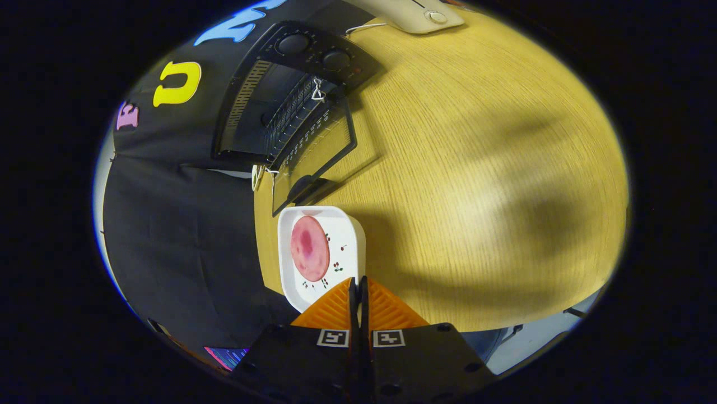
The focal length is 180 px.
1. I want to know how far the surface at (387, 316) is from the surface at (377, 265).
About 101 millimeters.
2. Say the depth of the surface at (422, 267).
About 149 millimeters.
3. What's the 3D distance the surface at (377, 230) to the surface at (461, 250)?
About 90 millimeters.
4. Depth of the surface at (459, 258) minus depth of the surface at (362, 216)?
About -78 millimeters.
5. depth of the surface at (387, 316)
About 84 millimeters.
